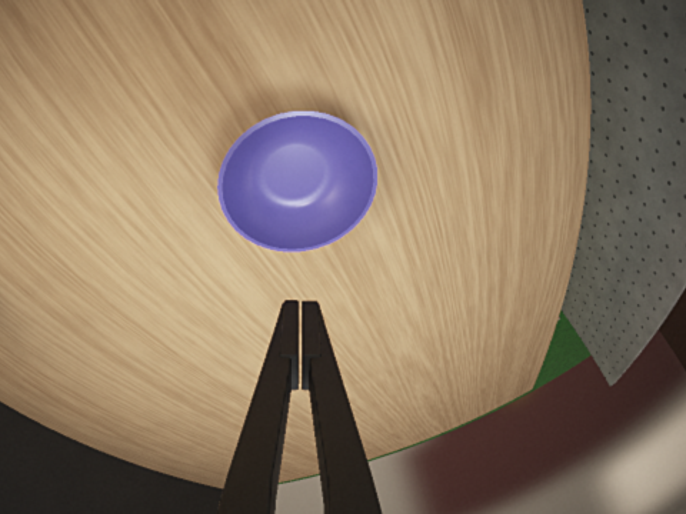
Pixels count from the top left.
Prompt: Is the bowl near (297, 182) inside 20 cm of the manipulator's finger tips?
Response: Yep

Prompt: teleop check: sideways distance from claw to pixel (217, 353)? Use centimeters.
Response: 9.6 cm to the left

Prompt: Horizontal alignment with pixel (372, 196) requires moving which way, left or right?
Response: Right

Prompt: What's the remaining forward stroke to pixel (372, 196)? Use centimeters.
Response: 11.0 cm

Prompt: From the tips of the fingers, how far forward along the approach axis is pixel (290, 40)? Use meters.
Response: 0.106 m

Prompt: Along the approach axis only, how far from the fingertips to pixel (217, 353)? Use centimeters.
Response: 17.0 cm

